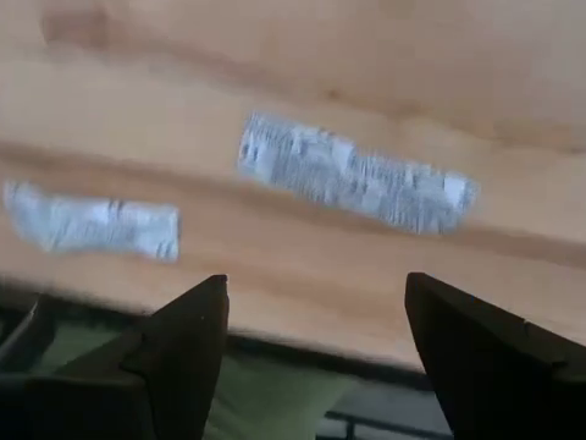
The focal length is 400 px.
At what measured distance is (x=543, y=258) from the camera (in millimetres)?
166

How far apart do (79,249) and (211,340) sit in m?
0.168

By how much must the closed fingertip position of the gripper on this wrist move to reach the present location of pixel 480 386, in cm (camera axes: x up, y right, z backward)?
(-1.3, 2.6, 3.6)

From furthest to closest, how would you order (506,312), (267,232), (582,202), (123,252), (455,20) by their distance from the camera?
(123,252) → (267,232) → (582,202) → (455,20) → (506,312)

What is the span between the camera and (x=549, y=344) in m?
0.066

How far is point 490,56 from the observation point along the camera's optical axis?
0.414ft

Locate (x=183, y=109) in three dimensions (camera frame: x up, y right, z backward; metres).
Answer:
(0.044, -0.044, -0.157)

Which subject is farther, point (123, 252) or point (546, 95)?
point (123, 252)

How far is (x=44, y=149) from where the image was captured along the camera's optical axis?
0.182 metres

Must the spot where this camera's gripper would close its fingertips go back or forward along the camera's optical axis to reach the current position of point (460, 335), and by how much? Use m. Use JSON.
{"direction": "back", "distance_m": 0.030}

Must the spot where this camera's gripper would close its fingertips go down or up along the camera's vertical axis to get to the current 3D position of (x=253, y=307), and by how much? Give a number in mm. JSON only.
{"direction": "down", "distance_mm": 30}

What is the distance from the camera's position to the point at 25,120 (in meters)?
0.175

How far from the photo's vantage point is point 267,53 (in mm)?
138

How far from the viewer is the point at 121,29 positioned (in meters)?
0.143

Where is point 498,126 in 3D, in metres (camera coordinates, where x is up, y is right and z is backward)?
(0.033, 0.072, -0.138)

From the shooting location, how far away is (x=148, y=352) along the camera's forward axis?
2.48 inches

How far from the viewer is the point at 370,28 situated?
0.128m

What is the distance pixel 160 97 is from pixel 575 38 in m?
0.143

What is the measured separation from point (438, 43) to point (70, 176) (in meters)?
0.171

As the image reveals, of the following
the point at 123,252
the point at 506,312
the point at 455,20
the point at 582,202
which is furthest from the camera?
the point at 123,252

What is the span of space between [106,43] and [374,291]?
0.158m

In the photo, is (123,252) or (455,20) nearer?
(455,20)

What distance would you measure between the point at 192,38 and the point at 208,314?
0.103 meters

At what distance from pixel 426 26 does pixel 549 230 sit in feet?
0.311

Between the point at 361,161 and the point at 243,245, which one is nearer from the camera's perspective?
the point at 361,161

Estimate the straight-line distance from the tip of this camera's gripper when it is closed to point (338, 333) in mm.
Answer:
118

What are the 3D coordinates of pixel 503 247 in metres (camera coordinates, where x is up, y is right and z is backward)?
(-0.012, 0.088, -0.166)
